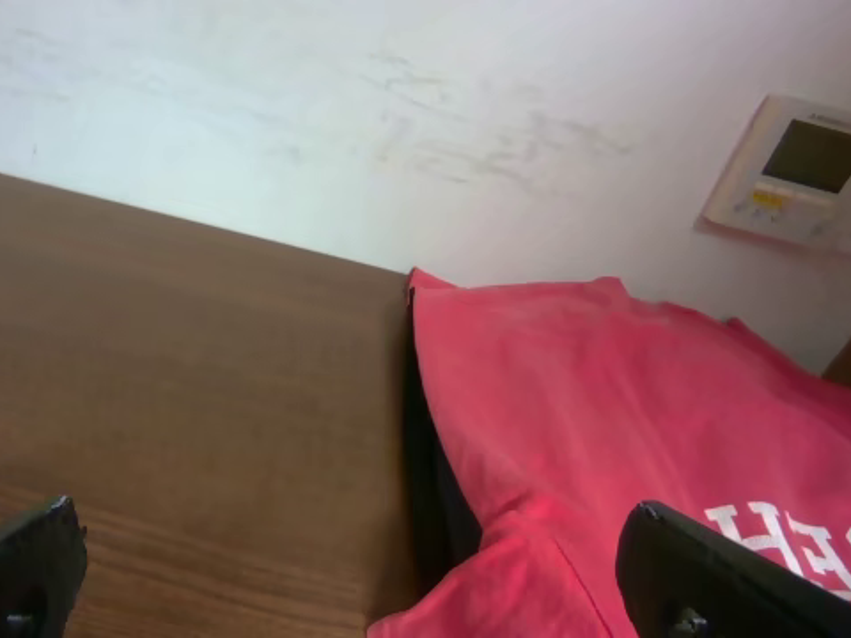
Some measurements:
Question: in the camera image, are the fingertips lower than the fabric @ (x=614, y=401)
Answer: Yes.

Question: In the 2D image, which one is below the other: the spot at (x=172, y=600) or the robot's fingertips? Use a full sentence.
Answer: In the 2D image, the spot at (x=172, y=600) is below the robot's fingertips.

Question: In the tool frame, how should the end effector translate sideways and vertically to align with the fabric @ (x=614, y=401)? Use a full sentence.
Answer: Aligning the claw with the fabric @ (x=614, y=401) in gripper coordinates takes 183 mm to the right and 150 mm down.

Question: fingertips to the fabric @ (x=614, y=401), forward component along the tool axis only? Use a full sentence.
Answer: To be level with the fabric @ (x=614, y=401), the gripper must still advance 273 mm.

